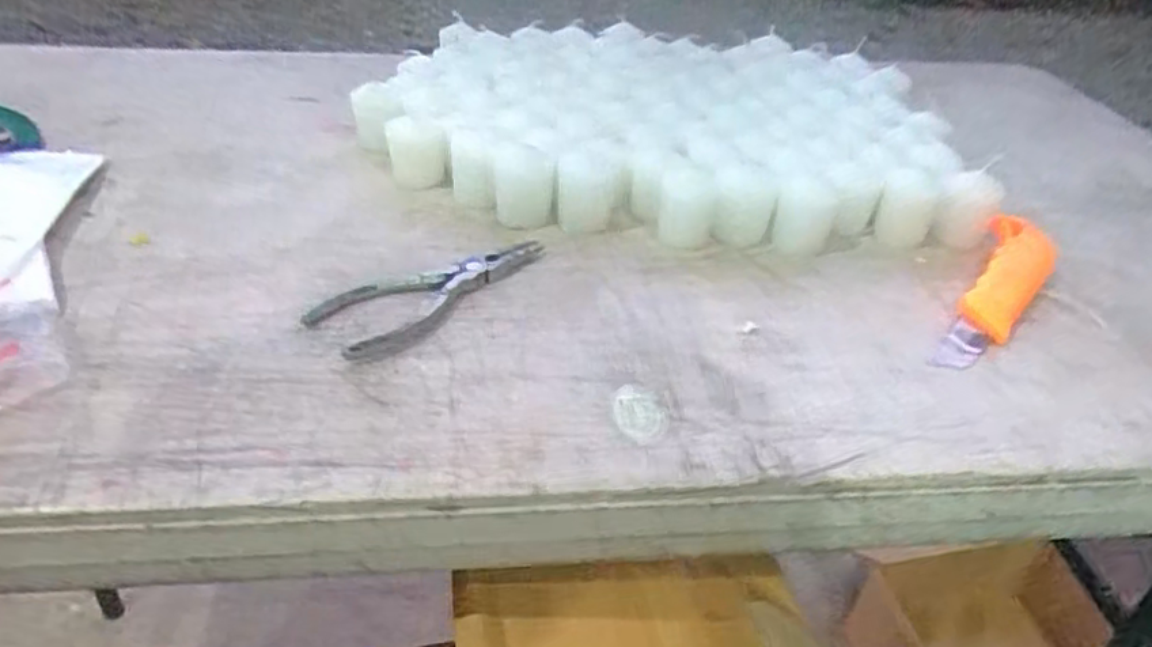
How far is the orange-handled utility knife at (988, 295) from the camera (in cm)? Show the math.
Edges: (1026, 218), (959, 369)
Real span parallel to the image plane ≈ 9.7 cm
Span in the image = √((1026 − 959)² + (369 − 218)²) = 165 px
Focal length ≈ 820 px
Depth = focal length × real span ÷ span in the image = 820 × 9.7 ÷ 165 = 48.2 cm
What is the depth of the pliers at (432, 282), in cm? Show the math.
Edges: (300, 319), (542, 255)
Real span parallel to the image plane ≈ 13.6 cm
Span in the image = √((542 − 300)² + (319 − 255)²) = 250 px
Depth = focal length × real span ÷ span in the image = 820 × 13.6 ÷ 250 = 44.6 cm
